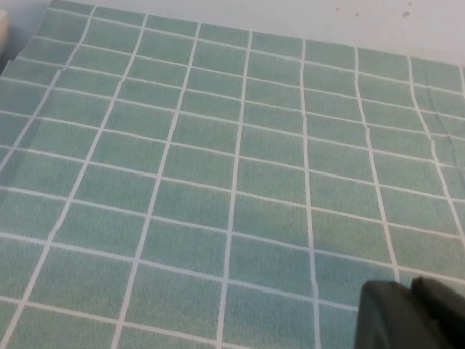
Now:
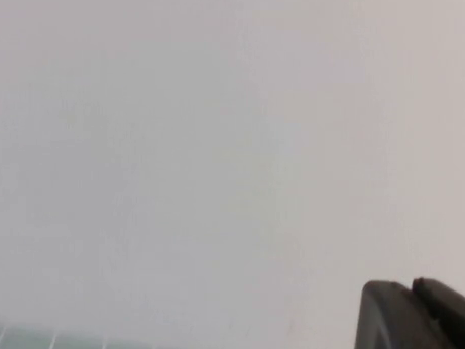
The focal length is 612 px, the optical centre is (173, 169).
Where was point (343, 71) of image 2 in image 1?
out of view
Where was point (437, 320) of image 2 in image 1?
on the gripper
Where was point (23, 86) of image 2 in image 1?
out of view
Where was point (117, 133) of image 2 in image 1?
out of view
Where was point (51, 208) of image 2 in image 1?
out of view
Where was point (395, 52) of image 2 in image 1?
out of view
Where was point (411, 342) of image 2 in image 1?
on the gripper
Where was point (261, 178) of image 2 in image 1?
out of view
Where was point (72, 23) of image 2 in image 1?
out of view
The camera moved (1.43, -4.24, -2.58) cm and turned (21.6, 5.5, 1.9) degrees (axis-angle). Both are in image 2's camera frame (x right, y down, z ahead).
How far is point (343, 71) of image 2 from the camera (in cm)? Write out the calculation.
In image 1: out of view, so can't triangulate
Estimated depth ≈ 43.5 cm
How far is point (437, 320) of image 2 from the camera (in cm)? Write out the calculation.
In image 1: it moves with the camera, so can't triangulate
Estimated depth ≈ 9.7 cm
